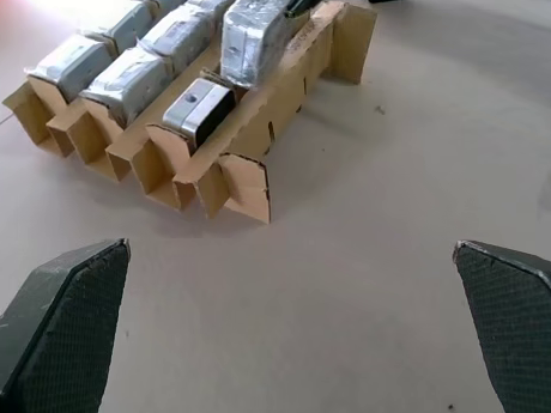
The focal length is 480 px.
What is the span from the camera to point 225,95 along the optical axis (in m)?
0.252

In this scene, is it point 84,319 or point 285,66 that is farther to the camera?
point 285,66

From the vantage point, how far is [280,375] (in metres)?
0.197

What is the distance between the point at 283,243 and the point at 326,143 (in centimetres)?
8.0

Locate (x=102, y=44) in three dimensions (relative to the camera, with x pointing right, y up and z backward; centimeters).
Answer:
(-10.5, 9.8, -28.2)

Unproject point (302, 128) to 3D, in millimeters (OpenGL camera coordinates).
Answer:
(16, 49, -298)

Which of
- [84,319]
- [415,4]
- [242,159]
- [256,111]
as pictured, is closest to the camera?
[84,319]

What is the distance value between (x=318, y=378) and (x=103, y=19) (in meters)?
0.248

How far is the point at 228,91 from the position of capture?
0.254 m

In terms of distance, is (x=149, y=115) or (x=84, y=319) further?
(x=149, y=115)

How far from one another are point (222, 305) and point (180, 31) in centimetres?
16.8

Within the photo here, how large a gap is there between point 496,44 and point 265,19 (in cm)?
19.2

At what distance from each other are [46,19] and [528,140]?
0.361 m

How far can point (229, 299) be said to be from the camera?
22.0 cm

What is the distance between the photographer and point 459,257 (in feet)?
0.341

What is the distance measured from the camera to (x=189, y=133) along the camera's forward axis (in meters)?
0.238

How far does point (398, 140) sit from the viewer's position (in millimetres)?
291

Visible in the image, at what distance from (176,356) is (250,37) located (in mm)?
164

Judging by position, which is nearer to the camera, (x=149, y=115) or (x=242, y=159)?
(x=242, y=159)

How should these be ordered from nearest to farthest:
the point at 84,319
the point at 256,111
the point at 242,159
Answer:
the point at 84,319 → the point at 242,159 → the point at 256,111

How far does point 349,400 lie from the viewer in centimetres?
19.0

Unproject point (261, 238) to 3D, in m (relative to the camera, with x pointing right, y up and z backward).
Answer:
(-0.007, -0.017, -0.243)

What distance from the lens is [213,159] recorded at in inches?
9.19
